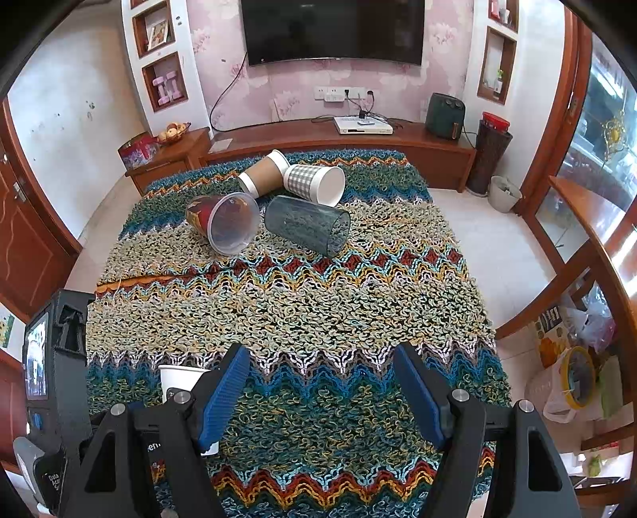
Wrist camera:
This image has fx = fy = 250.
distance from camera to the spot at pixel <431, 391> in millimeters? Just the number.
79

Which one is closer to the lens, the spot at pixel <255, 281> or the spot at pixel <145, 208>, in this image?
spot at pixel <255, 281>

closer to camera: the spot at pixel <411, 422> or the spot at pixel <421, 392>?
spot at pixel <421, 392>

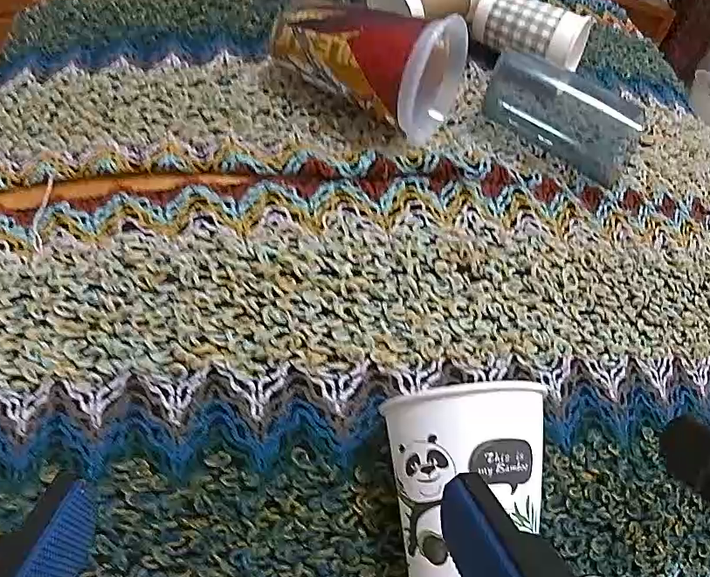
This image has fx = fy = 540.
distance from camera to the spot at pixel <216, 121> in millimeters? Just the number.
333

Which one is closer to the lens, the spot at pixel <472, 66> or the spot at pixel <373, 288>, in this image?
spot at pixel <373, 288>

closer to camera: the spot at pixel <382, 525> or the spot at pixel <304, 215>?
spot at pixel <382, 525>

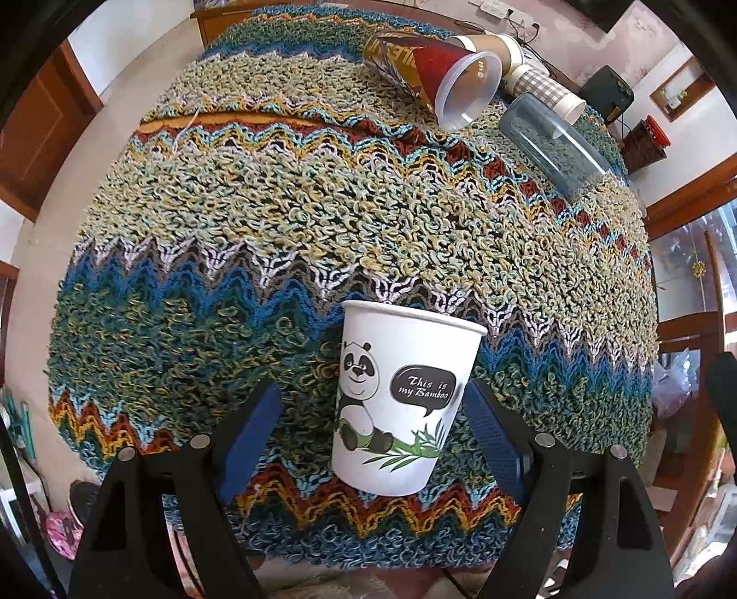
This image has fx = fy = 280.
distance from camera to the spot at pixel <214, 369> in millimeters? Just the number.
155

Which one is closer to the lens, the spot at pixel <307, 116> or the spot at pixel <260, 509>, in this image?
spot at pixel <260, 509>

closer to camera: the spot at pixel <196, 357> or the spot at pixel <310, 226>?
spot at pixel <196, 357>

